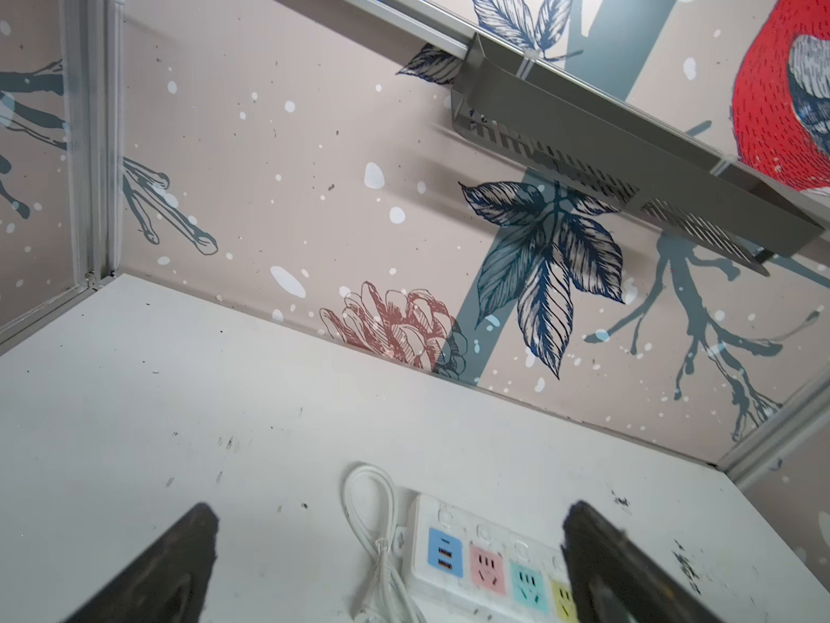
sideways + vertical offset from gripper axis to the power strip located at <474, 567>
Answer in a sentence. In the gripper frame, pointing the fingers straight at the power strip located at <474, 567> calls for a shift of 0.082m to the right and 0.257m down.
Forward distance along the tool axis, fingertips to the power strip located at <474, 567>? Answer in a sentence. The gripper's remaining advance to be level with the power strip located at <474, 567> is 0.137m.
